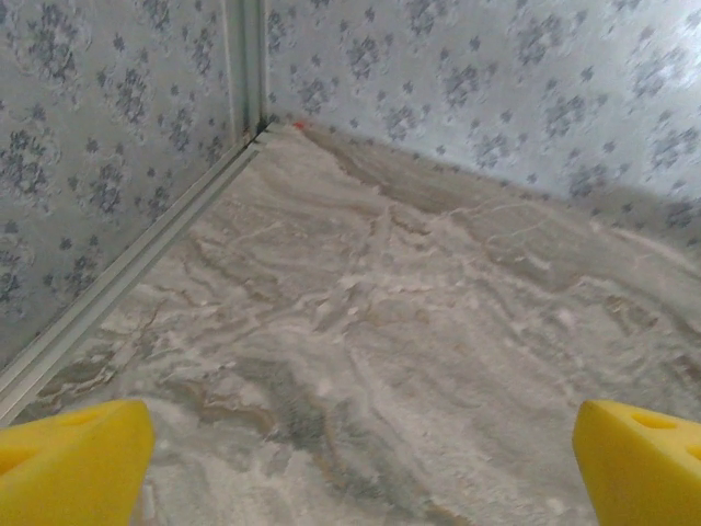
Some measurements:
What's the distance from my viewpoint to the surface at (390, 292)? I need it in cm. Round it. Around 39 cm.
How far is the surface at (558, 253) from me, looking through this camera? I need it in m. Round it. Around 0.45 m.
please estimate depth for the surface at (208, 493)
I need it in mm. Around 260 mm.
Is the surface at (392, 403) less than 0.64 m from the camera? Yes.
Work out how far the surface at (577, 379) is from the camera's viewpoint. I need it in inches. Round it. Around 14 in.
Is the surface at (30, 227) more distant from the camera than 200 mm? Yes.
